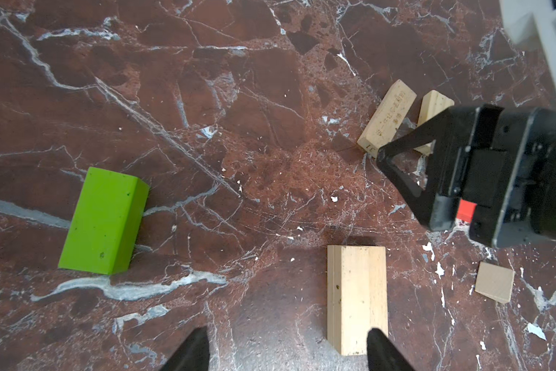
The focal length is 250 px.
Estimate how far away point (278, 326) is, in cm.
20.3
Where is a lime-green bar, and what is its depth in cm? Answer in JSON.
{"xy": [99, 244], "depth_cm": 15.7}
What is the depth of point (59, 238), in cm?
17.7
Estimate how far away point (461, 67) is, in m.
0.293
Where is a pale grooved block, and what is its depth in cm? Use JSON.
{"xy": [357, 282], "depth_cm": 19.3}
